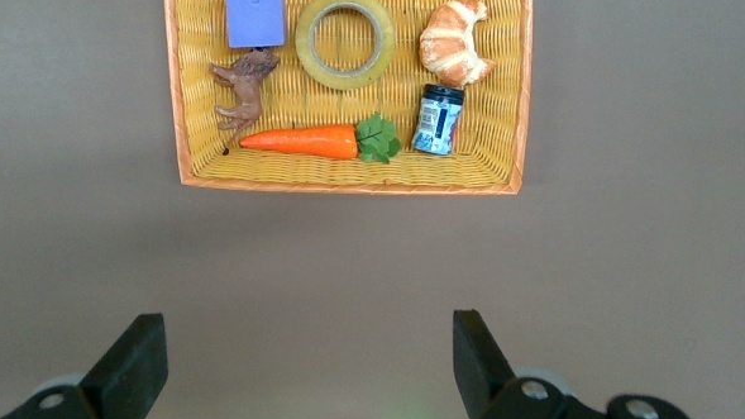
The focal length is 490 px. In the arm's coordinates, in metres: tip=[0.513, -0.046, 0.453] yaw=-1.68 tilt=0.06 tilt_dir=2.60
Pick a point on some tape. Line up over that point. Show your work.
Tape: pixel (363, 3)
Spot straight below the gripper: (338, 133)
Gap right in the image: about 0.029 m
Gap up in the image: about 0.145 m
Image right, in the arm's axes = (cos(yaw), sin(yaw)) = (cos(-1.68), sin(-1.68)) = (-0.109, -0.994)
Image up, in the arm's axes = (-sin(yaw), cos(yaw)) = (0.994, -0.109)
Move = gap right * image right + gap up * image up = 0.029 * (-0.109, -0.994) + 0.145 * (0.994, -0.109) = (0.141, -0.045) m
New position = tip + move = (0.513, -0.046) + (0.141, -0.045) = (0.654, -0.091) m
Length of the move = sqrt(0.141^2 + (-0.045)^2) = 0.148 m
Lined up already (within 0.02 m)? 0.148 >= 0.02, so no
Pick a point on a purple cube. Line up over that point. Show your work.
Purple cube: pixel (257, 24)
Spot straight below the gripper: (338, 133)
Gap right in the image: about -0.084 m
Gap up in the image: about 0.123 m
Image right, in the arm's axes = (cos(yaw), sin(yaw)) = (cos(-1.68), sin(-1.68)) = (-0.109, -0.994)
Image up, in the arm's axes = (-sin(yaw), cos(yaw)) = (0.994, -0.109)
Move = gap right * image right + gap up * image up = -0.084 * (-0.109, -0.994) + 0.123 * (0.994, -0.109) = (0.131, 0.070) m
New position = tip + move = (0.513, -0.046) + (0.131, 0.070) = (0.644, 0.024) m
Length of the move = sqrt(0.131^2 + 0.070^2) = 0.149 m
Lined up already (within 0.02 m)? 0.149 >= 0.02, so no
